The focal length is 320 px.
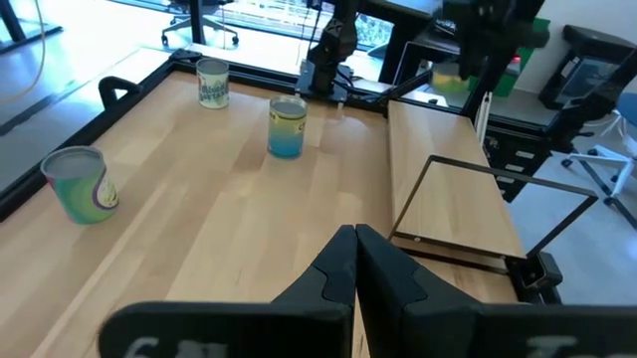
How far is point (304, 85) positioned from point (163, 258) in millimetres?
525

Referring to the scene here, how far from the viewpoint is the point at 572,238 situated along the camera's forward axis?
1.942m

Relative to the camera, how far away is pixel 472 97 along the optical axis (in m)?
0.749

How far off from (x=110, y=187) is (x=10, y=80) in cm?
245.2

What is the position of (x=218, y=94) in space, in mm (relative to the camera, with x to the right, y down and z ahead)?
(-215, -182, 670)

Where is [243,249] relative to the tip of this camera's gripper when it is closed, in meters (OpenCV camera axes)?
(-0.119, 0.075, 0.339)

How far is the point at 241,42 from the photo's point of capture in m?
2.892

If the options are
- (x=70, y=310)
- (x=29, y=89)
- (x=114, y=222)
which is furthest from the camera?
(x=29, y=89)

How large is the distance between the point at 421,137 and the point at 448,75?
0.131m

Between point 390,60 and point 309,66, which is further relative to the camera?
point 390,60

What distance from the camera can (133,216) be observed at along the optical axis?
0.458 m

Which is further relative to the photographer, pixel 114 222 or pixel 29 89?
pixel 29 89

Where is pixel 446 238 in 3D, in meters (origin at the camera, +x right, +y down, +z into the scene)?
(0.182, 0.082, 0.467)

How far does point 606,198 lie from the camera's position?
230.3 centimetres

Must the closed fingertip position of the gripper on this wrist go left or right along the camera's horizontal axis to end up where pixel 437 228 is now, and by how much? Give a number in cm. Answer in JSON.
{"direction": "right", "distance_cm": 16.3}

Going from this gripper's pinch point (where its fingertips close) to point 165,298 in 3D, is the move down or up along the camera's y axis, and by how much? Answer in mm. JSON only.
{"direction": "down", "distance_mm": 120}

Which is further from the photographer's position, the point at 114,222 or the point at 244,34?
the point at 244,34

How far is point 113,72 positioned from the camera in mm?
2314

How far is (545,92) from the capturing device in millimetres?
3222

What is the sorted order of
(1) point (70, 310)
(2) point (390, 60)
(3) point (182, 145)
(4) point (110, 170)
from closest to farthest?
(1) point (70, 310) → (4) point (110, 170) → (3) point (182, 145) → (2) point (390, 60)

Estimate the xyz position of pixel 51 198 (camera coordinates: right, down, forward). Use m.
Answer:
(-0.386, 0.023, 0.455)

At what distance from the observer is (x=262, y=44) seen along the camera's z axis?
2930mm

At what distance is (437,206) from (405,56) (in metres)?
0.751

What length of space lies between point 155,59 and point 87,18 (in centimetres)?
109.2

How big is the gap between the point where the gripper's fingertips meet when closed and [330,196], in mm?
446

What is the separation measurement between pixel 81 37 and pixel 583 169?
429.9cm

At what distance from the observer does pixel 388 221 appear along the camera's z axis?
0.536m
